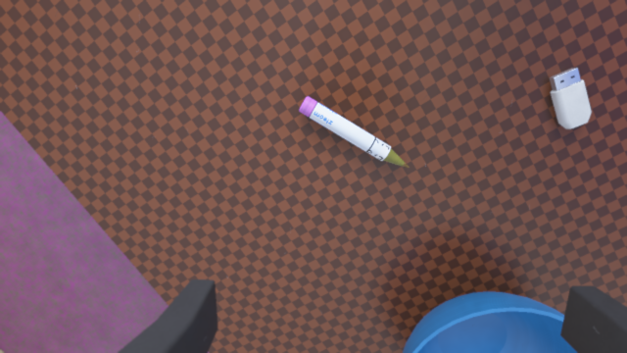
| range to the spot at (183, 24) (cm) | 25.5 |
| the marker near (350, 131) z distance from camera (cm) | 25.8 |
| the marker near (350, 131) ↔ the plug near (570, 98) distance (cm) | 15.7 |
